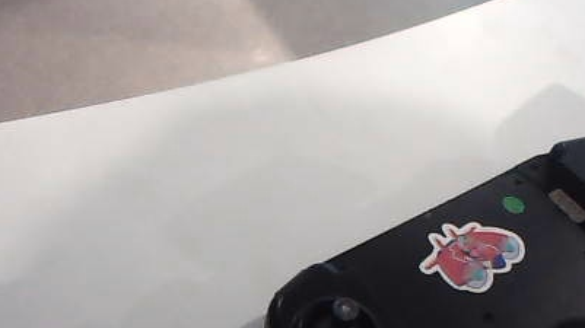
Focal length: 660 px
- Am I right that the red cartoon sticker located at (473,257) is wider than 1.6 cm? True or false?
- true
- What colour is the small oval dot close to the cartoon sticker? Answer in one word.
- Green
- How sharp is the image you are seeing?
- Slightly soft and blurry
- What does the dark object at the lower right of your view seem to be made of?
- It seems to be made of hard plastic.
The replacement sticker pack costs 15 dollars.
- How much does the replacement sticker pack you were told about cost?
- The replacement sticker pack costs 15 dollars.
